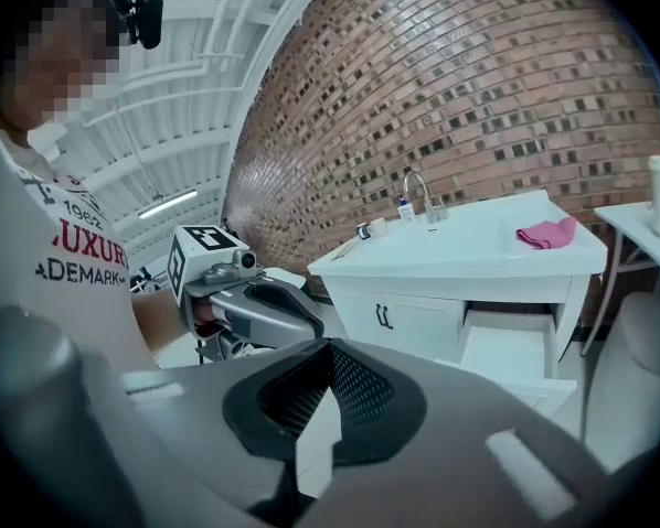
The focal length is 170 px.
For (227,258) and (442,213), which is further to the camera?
(442,213)

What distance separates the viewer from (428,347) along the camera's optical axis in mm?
561

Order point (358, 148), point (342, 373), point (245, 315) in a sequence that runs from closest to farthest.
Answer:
point (342, 373), point (245, 315), point (358, 148)

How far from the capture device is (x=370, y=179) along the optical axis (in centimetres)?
96.9

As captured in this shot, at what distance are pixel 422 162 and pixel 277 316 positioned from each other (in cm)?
97.2

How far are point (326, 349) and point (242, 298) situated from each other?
0.09m

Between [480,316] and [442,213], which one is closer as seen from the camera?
[480,316]

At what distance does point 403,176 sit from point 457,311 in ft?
2.48

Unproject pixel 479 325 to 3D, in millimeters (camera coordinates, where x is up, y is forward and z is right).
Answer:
(-191, 380, 445)

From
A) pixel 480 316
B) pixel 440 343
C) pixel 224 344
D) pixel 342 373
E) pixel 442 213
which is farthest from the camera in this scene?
pixel 442 213

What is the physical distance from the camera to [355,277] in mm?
679

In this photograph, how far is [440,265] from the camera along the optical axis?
387 millimetres

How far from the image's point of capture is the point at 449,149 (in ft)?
1.92

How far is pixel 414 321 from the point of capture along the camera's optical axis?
1.850 feet

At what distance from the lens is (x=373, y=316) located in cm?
72.6

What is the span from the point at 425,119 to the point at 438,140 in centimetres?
12.8

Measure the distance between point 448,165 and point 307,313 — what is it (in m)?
0.94

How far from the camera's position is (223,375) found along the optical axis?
55 mm

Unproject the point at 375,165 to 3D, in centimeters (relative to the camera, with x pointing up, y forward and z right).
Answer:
(60.1, 90.0, 27.8)

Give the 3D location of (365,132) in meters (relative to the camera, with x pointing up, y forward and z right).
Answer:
(0.795, 0.828, 0.214)

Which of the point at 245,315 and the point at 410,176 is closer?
the point at 245,315

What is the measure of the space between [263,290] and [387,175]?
1.00 metres

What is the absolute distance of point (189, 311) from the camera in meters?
0.12
